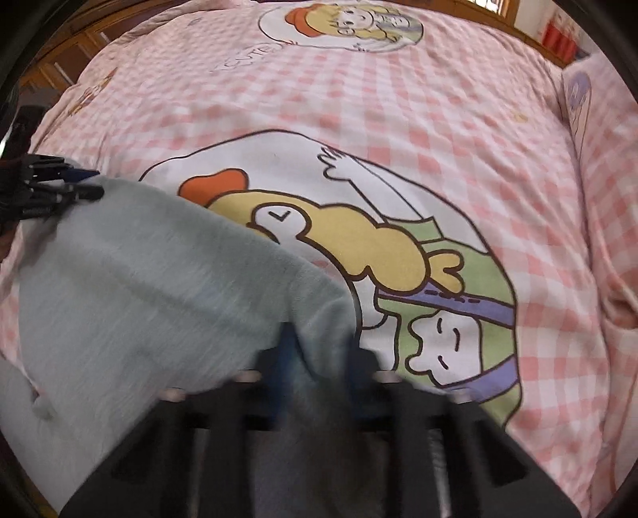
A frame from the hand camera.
Locate the bed cover and estimate the distance from the camera (cm). It may not be in the frame, in which case answer "NOT_FOUND".
<398, 119>, 18 centimeters
